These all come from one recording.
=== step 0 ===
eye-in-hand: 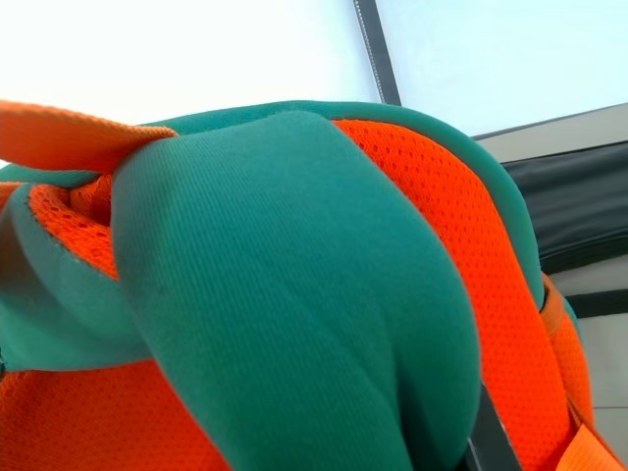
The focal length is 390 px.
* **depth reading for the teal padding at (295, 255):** 5.7 cm
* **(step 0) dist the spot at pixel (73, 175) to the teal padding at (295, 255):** 5.1 cm
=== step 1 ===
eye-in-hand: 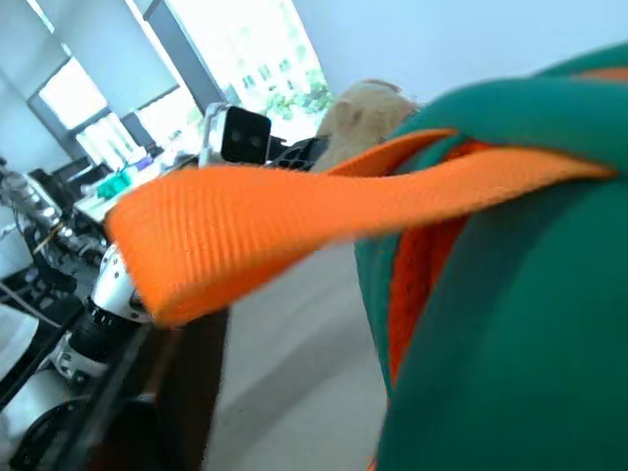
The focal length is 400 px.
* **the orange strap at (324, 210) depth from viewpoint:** 5.3 cm
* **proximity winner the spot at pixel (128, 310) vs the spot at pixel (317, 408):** the spot at pixel (128, 310)
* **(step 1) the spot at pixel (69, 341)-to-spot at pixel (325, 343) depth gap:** 11.6 cm
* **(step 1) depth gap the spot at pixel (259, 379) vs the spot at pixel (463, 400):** 36.8 cm
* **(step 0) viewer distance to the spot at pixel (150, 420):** 8.7 cm
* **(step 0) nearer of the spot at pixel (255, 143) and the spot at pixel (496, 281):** the spot at pixel (255, 143)
